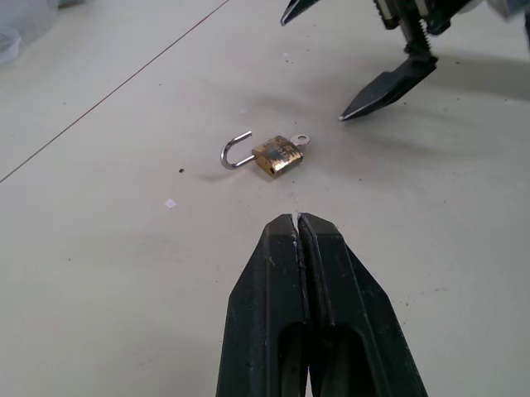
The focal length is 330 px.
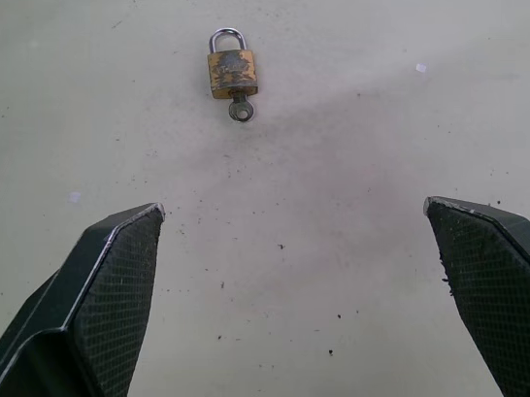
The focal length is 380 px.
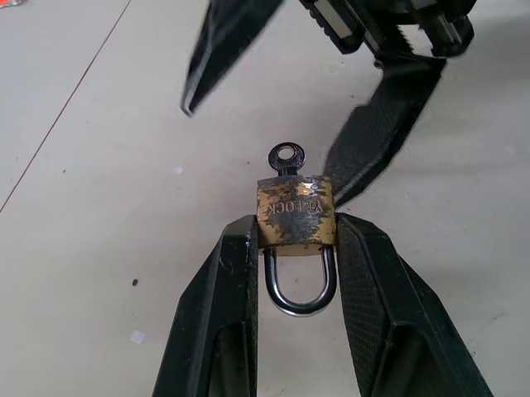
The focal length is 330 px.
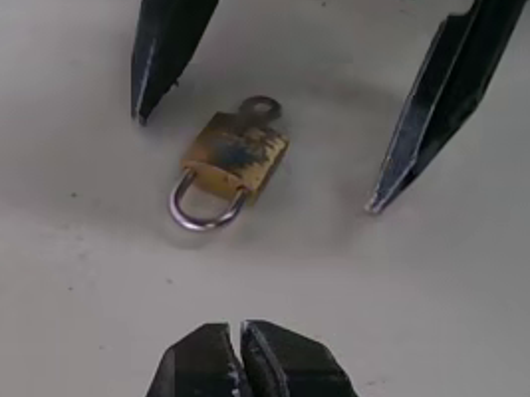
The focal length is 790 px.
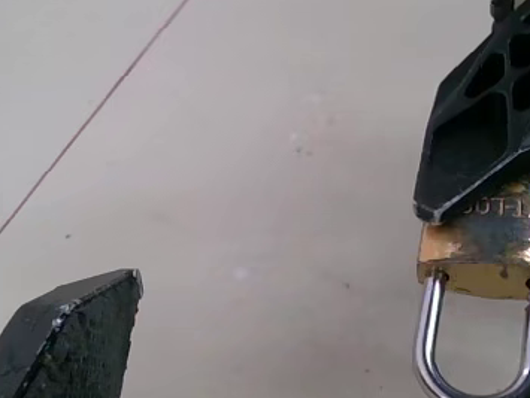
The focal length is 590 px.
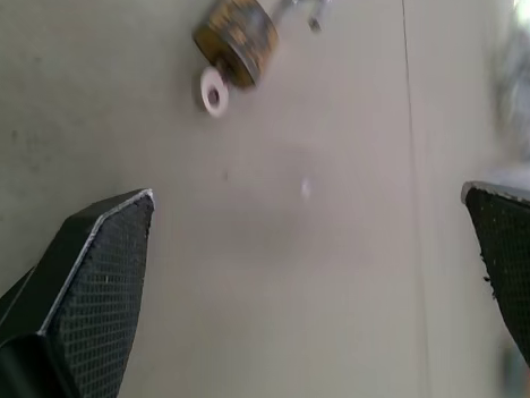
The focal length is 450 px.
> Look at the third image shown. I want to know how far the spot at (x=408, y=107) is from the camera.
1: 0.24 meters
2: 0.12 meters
2: 0.12 meters
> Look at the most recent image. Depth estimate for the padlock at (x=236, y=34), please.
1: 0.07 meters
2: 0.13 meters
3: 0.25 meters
2: 0.13 meters
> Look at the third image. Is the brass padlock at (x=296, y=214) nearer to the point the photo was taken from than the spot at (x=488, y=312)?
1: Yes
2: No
1: Yes
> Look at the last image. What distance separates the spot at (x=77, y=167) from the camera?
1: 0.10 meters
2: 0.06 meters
1: 0.10 meters
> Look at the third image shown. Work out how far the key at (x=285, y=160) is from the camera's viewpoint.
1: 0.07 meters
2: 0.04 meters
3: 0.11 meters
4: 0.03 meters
3: 0.11 meters
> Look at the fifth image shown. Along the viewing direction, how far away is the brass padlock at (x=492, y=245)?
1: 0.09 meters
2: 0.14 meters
1: 0.09 meters
